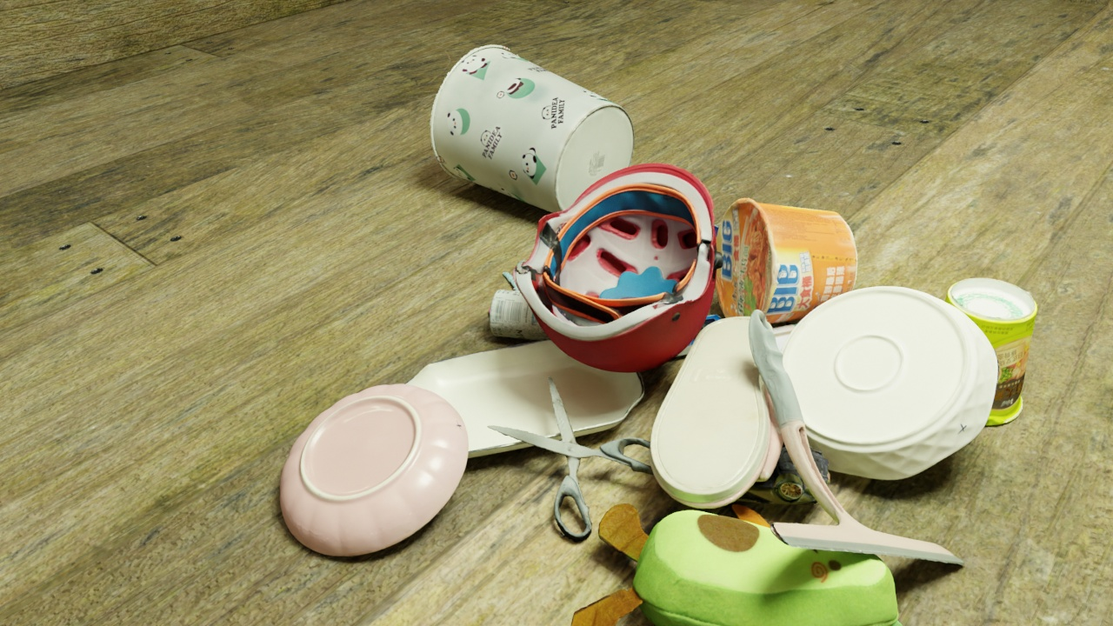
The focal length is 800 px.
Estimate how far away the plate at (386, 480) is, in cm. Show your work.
Opposite edges: (282, 469), (466, 467)
Actual size ≈ 17.6 cm
Size in pixels = √((466 − 282)² + (469 − 467)²) = 184 px
Depth = focal length × actual size / size in pixels = 800 × 17.6 / 184 = 76.5 cm
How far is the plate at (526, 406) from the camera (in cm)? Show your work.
Opposite edges: (409, 381), (643, 394)
Actual size ≈ 25.2 cm
Size in pixels = √((643 − 409)² + (394 − 381)²) = 234 px
Depth = focal length × actual size / size in pixels = 800 × 25.2 / 234 = 86.2 cm
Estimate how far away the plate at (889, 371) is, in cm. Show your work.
Opposite edges: (783, 365), (998, 367)
Actual size ≈ 20.7 cm
Size in pixels = √((998 − 783)² + (367 − 365)²) = 215 px
Depth = focal length × actual size / size in pixels = 800 × 20.7 / 215 = 77.0 cm
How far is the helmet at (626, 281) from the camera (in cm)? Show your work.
Opposite edges: (625, 167), (624, 372)
Actual size ≈ 22.2 cm
Size in pixels = √((625 − 624)² + (372 − 167)²) = 205 px
Depth = focal length × actual size / size in pixels = 800 × 22.2 / 205 = 86.6 cm
